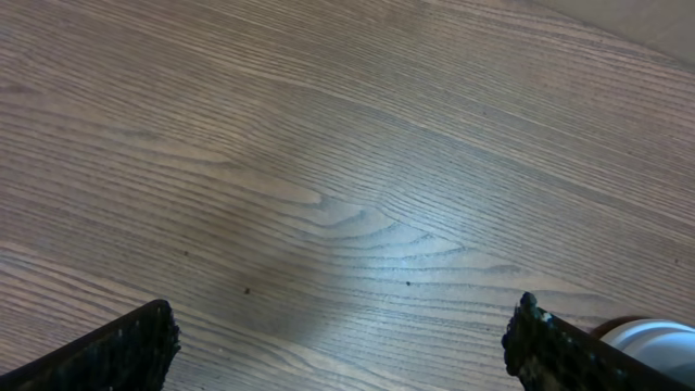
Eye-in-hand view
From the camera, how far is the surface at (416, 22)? ~338mm
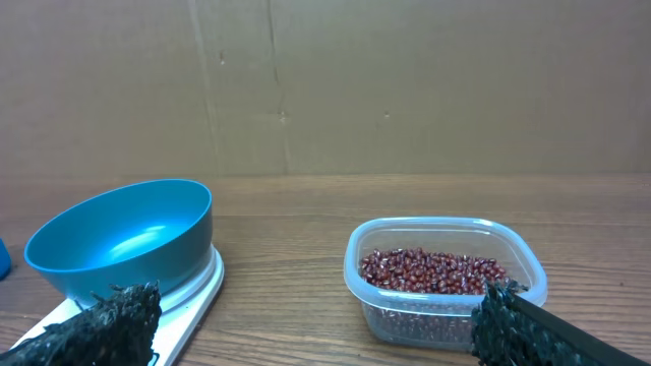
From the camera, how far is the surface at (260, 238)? ~463mm
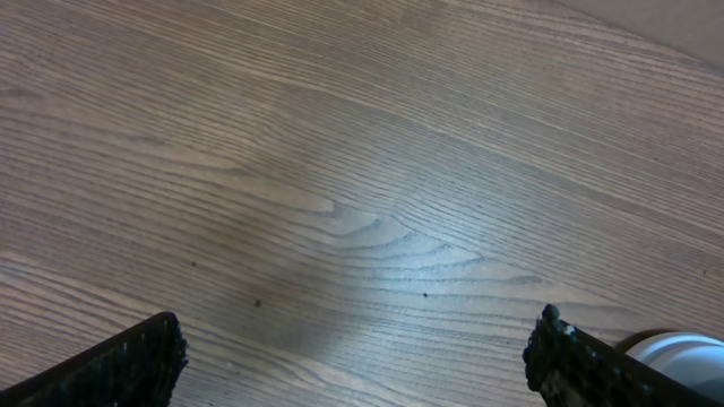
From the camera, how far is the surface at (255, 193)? ~300mm
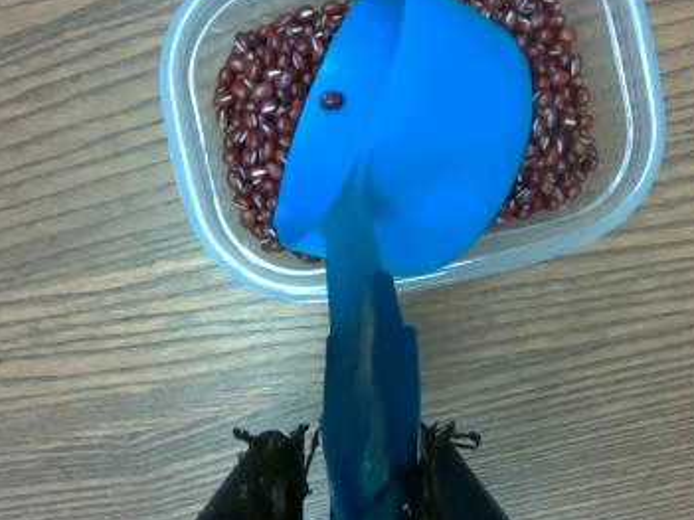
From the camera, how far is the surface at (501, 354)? ~286mm
